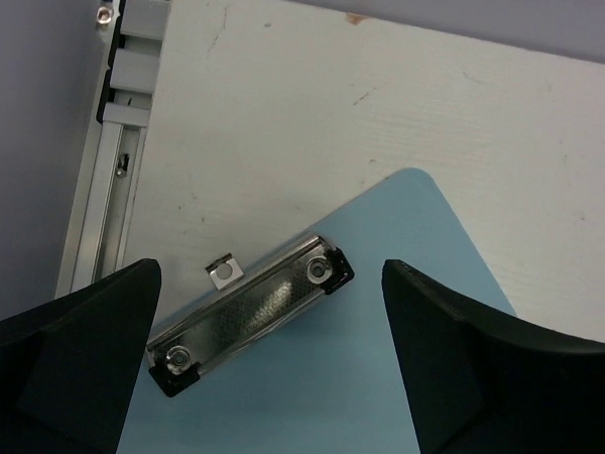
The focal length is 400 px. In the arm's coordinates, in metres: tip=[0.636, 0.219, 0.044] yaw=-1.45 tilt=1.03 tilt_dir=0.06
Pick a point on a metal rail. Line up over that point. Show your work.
Metal rail: pixel (111, 179)
Spot straight below the gripper: (268, 268)
Gap right in the picture ≈ -0.068 m
Gap up in the picture ≈ 0.040 m
Picture right, in the arm's axes = (cos(yaw), sin(yaw)) = (cos(-1.45), sin(-1.45)) = (0.121, -0.993)
Picture up, in the arm's axes = (-sin(yaw), cos(yaw)) = (0.993, 0.121)
Move = gap right × picture right + gap up × picture up = -0.068 × (0.121, -0.993) + 0.040 × (0.993, 0.121) = (0.031, 0.072) m
New position = tip + move = (0.636, 0.219) + (0.031, 0.072) = (0.667, 0.291) m
Length of the move = √(0.031² + 0.072²) = 0.078 m
Lined up to begin with (within 0.02 m)? 0.078 ≥ 0.02, so no
